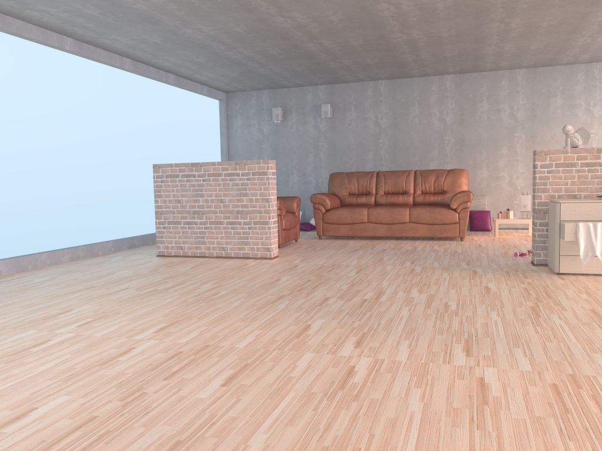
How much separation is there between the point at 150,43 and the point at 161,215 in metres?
2.03

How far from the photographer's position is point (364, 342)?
8.61 feet

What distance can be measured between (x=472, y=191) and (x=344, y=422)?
719cm

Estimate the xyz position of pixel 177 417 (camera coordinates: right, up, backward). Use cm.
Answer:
(-43, -67, -182)

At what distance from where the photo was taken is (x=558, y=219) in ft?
14.0

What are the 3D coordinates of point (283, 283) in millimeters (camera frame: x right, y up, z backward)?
(-140, -468, -4214)

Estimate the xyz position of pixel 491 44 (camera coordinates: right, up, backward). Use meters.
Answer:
(2.36, 2.25, -6.47)

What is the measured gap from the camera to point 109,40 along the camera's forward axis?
234 inches

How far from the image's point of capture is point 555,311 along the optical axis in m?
3.13

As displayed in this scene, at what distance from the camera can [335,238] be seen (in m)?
7.54

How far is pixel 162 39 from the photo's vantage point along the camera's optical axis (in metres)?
5.93

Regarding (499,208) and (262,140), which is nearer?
(499,208)

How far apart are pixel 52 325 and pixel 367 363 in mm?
1932

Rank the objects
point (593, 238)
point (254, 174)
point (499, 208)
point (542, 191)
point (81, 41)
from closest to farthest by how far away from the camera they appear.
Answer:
point (593, 238), point (542, 191), point (254, 174), point (81, 41), point (499, 208)

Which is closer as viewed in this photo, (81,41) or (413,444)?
(413,444)

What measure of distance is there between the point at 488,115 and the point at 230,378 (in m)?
7.21

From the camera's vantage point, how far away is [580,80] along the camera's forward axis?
25.4ft

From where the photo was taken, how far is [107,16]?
16.7 ft

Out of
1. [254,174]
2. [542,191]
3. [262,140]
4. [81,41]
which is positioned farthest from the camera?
[262,140]

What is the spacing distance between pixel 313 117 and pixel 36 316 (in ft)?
21.4

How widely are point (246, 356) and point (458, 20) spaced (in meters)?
4.53

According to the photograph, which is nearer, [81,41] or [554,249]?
[554,249]

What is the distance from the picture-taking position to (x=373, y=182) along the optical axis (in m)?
7.79
